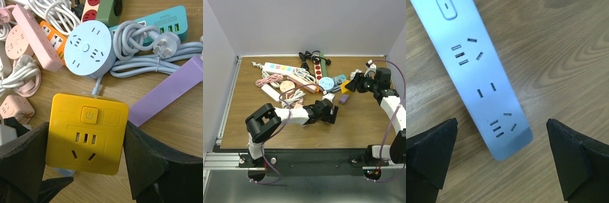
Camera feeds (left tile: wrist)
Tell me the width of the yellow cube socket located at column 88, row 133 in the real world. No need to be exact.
About 57 mm across.
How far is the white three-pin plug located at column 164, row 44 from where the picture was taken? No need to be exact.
Its depth is about 249 mm.
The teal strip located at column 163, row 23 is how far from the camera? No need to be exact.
The camera is 270 mm from the teal strip located at column 163, row 23.
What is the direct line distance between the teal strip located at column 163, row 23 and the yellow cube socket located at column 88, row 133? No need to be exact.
I get 241 mm.
